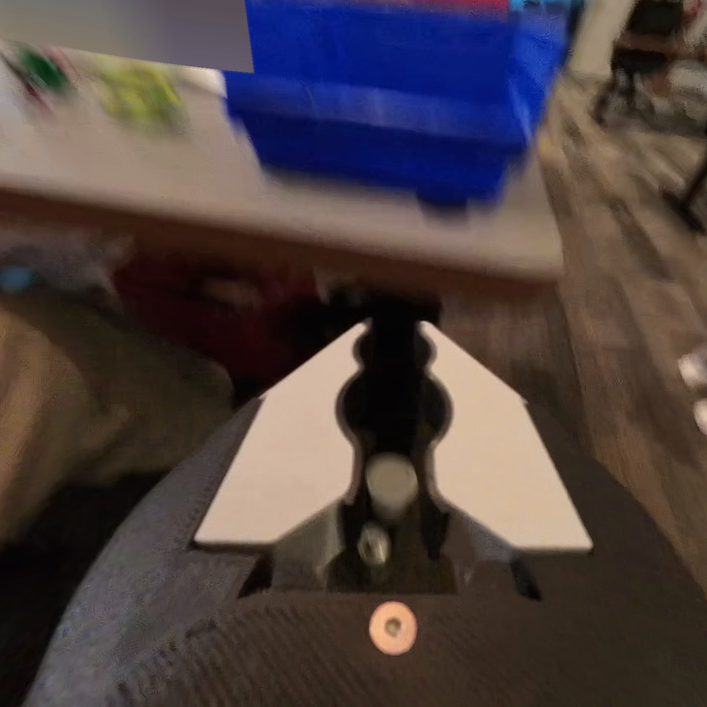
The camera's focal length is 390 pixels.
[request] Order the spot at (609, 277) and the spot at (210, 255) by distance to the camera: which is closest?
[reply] the spot at (210, 255)
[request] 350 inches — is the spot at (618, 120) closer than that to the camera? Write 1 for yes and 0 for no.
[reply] 1
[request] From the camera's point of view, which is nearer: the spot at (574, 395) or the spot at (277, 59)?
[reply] the spot at (277, 59)
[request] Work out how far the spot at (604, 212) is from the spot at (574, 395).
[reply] about 58.0 inches
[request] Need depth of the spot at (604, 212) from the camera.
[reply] about 76.8 inches
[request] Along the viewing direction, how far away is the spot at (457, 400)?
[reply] about 3.6 inches
